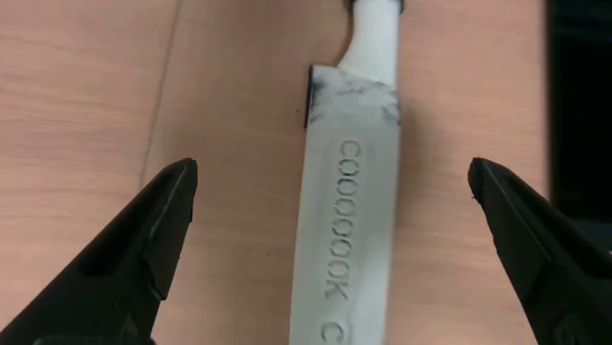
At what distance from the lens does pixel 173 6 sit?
0.602ft

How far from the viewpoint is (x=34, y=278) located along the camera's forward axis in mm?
149

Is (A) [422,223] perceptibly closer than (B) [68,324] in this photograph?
No

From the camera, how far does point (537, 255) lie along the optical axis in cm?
8.7

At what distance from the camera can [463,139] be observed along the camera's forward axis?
0.176 metres

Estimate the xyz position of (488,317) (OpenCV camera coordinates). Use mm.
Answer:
(80, 63, 157)

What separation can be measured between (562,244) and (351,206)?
0.083 meters

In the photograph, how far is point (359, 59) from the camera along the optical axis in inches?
6.75

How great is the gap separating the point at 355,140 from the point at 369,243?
45mm

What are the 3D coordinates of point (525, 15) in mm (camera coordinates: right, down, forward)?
(118, -84, 194)

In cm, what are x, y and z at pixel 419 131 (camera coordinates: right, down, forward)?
(5.4, -2.0, 17.5)

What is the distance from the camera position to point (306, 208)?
0.155 metres

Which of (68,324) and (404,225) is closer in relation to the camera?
(68,324)

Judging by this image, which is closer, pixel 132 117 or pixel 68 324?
pixel 68 324

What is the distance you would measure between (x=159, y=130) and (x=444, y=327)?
154mm

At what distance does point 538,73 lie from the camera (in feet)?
0.612

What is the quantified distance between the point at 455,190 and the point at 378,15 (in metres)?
0.091

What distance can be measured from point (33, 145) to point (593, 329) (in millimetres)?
205

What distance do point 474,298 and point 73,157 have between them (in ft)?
0.619

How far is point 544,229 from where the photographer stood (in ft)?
0.296

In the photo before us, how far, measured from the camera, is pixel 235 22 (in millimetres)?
183
